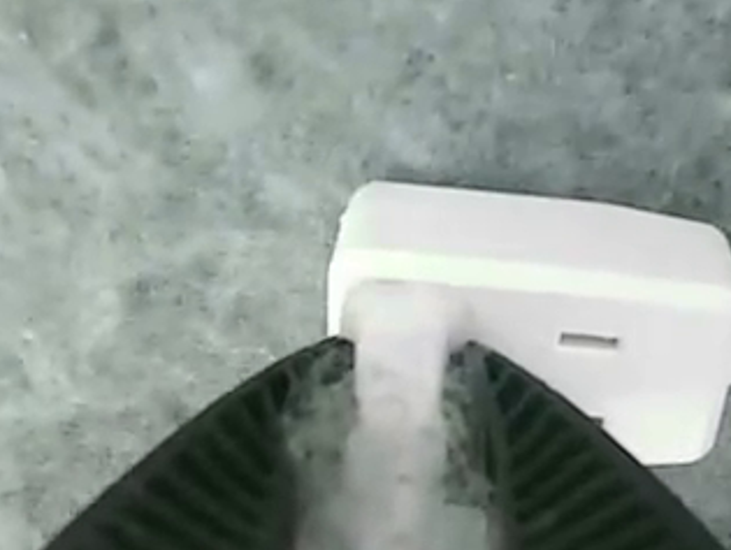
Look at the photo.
Of the spot at (701, 31) and the spot at (240, 548), nearest the camera position is the spot at (240, 548).
The camera sees the spot at (198, 265) at a depth of 147 millimetres.
In the depth comparison of the spot at (342, 161) and the spot at (96, 367), the closer one is the spot at (342, 161).
The vector from the spot at (198, 265) to the spot at (240, 548) has a length of 55 millimetres.
The z-distance from the camera to the spot at (270, 12) is 127 millimetres.
Straight-line distance, the spot at (270, 12) to the spot at (96, 367): 62 millimetres.
Between the spot at (249, 263) and the spot at (701, 31), the distance is 67 millimetres.
The spot at (249, 263) is at a depth of 146 millimetres.
